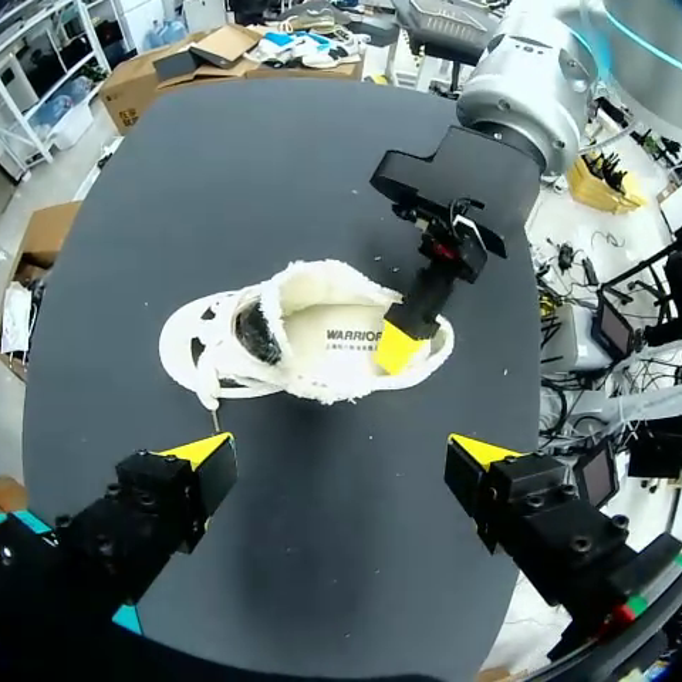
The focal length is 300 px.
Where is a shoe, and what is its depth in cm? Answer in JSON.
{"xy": [297, 333], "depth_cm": 26.7}
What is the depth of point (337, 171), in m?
0.349
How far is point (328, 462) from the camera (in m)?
0.261
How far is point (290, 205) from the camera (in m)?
0.329
